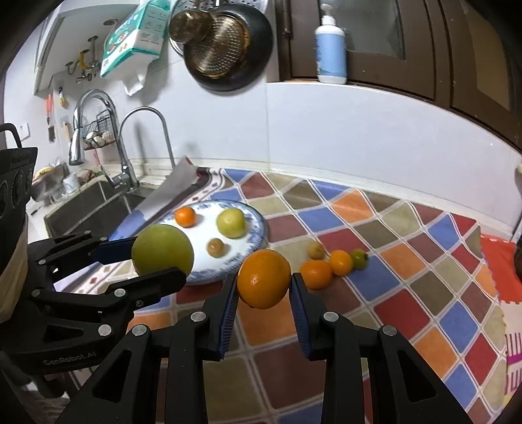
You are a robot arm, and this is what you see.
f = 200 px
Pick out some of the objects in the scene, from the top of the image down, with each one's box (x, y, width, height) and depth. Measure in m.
1. blue and white plate: [157, 200, 110, 85]; 0.271 m
2. small brown fruit: [207, 238, 17, 20]; 0.287 m
3. small brown fruit: [307, 241, 18, 19]; 0.276 m

